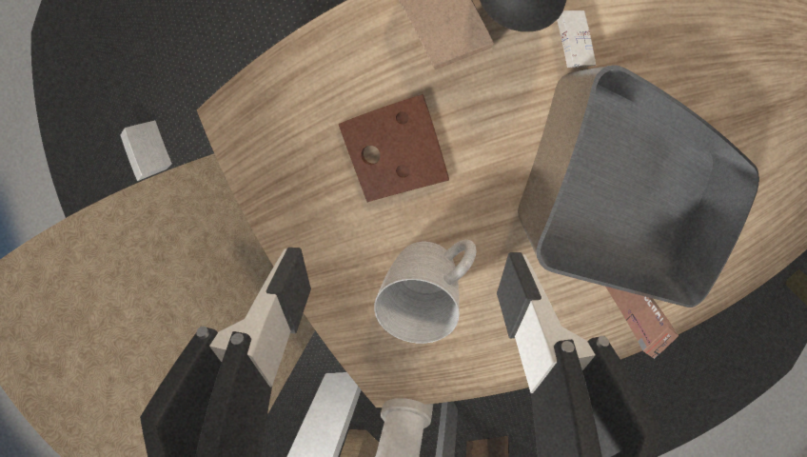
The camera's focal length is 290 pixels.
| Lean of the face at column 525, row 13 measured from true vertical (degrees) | 37 degrees |
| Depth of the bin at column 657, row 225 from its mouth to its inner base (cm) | 7.7 cm |
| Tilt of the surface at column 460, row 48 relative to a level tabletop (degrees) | 1 degree |
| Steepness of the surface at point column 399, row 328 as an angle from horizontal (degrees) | 90 degrees |
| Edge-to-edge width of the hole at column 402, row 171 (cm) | 1.3 cm |
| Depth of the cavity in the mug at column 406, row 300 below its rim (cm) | 7.4 cm |
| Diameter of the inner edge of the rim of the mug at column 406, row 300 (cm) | 7.4 cm |
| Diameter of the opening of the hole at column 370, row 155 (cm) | 1.9 cm |
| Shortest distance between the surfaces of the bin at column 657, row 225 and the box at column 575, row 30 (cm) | 0.5 cm |
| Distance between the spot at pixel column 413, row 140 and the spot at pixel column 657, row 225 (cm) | 29.1 cm |
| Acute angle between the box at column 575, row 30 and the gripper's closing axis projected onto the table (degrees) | 76 degrees |
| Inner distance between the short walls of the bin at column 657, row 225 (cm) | 23.0 cm |
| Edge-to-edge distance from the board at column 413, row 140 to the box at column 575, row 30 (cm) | 13.9 cm |
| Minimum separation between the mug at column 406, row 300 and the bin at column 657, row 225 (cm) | 4.7 cm |
